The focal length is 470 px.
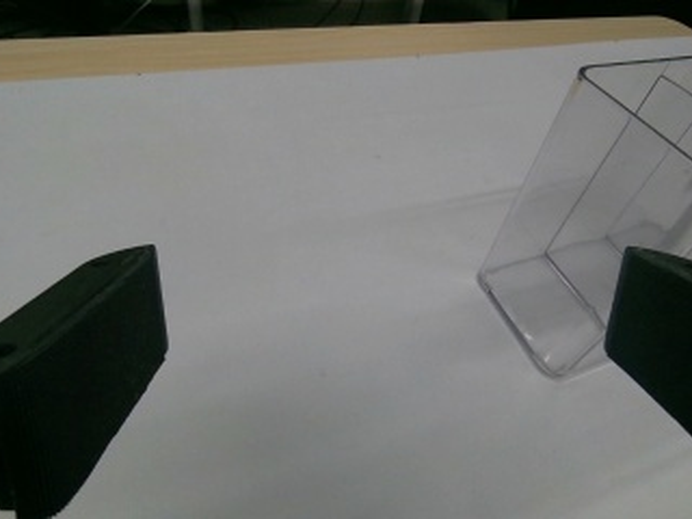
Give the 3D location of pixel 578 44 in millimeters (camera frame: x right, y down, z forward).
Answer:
(208, -192, 413)

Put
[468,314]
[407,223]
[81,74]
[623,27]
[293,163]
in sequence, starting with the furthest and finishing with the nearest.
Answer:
[623,27] > [81,74] > [293,163] > [407,223] > [468,314]

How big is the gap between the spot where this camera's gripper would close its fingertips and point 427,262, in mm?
115

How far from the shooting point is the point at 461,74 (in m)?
0.347

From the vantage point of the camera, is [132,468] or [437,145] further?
[437,145]

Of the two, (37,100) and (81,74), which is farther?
(81,74)

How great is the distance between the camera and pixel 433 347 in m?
0.193

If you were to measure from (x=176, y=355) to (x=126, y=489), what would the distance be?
0.048 metres

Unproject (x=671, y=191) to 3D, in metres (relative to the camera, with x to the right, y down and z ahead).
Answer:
(0.087, -0.018, 0.123)

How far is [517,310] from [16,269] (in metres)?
0.212

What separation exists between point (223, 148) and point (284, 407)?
0.154m

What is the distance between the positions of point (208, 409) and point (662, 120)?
198 millimetres

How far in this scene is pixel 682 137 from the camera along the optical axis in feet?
0.600

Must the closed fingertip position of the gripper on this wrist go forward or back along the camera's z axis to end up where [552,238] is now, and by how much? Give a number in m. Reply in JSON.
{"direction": "forward", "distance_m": 0.058}

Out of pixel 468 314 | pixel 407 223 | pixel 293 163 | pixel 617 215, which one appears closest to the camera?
pixel 617 215

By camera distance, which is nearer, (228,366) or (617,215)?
(617,215)

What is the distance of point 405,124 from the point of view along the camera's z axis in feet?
0.970

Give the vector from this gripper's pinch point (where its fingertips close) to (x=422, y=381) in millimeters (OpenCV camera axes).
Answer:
(18, 46, 71)

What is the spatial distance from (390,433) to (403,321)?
49 millimetres

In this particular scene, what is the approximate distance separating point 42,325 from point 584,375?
19.4cm

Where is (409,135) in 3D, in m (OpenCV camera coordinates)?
(0.039, -0.077, 0.288)

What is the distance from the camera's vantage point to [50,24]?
1.411m

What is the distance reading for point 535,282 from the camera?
18.5cm

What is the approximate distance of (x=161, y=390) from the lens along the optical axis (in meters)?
0.169

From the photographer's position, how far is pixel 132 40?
362 millimetres

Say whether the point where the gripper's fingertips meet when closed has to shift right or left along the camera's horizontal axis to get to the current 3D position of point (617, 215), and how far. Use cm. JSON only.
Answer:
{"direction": "right", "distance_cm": 7.1}

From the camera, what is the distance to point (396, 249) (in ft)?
0.743
